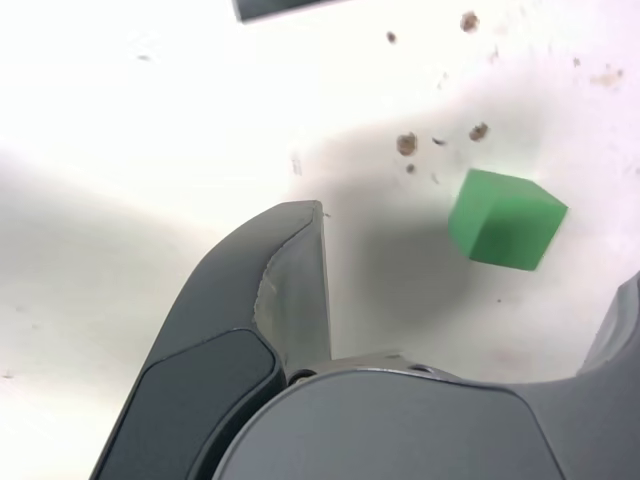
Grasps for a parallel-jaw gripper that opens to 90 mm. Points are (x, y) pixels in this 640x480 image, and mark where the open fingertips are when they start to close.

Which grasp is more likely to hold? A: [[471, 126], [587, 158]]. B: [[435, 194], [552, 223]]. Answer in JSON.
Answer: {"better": "B", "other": "misses"}

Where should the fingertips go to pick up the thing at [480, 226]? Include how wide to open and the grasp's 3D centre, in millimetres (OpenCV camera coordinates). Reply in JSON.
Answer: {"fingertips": [[471, 262], [518, 149]], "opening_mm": 72, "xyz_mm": [101, -17, 224]}

